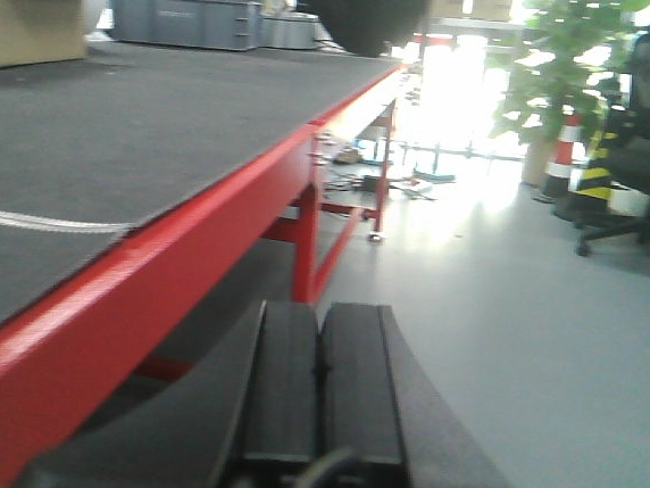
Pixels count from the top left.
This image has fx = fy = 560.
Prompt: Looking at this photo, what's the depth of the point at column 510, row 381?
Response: 1.703 m.

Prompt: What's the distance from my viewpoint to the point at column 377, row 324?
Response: 0.112 m.

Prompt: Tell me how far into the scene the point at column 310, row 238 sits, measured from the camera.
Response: 1.183 m.

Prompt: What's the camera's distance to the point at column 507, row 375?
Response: 1.728 m.

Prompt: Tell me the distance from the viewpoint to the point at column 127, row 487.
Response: 0.060 m.

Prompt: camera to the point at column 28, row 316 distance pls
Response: 0.348 m.

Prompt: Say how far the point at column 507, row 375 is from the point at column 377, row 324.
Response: 1.743 m.

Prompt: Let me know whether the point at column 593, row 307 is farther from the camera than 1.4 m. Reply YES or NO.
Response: YES.

